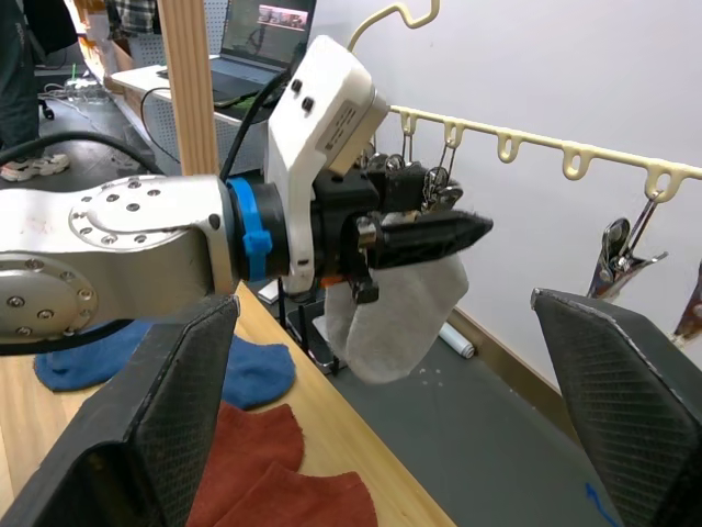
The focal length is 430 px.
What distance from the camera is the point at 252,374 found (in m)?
0.379

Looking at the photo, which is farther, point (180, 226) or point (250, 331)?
point (250, 331)

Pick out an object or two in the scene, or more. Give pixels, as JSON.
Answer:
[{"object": "light grey sock", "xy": [395, 312]}]

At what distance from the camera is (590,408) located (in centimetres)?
8.2

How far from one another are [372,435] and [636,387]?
297 millimetres

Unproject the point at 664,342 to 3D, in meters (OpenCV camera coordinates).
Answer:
(0.053, 0.013, 0.072)

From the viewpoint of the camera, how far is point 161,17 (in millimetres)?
441

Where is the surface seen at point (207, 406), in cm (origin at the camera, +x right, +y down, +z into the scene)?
(-2.8, 2.8, 8.4)

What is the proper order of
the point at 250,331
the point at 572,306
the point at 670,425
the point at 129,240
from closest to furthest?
the point at 670,425
the point at 572,306
the point at 129,240
the point at 250,331

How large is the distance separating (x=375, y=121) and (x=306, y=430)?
0.253 metres

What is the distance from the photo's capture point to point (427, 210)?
0.244m

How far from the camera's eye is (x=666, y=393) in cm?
6.3

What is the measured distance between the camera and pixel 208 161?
0.551 meters

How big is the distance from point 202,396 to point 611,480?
2.98 inches

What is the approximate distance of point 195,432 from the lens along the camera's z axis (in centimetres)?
7.7

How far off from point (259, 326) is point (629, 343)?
0.383 meters

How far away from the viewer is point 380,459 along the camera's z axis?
0.323 meters

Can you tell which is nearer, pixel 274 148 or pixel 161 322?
pixel 161 322
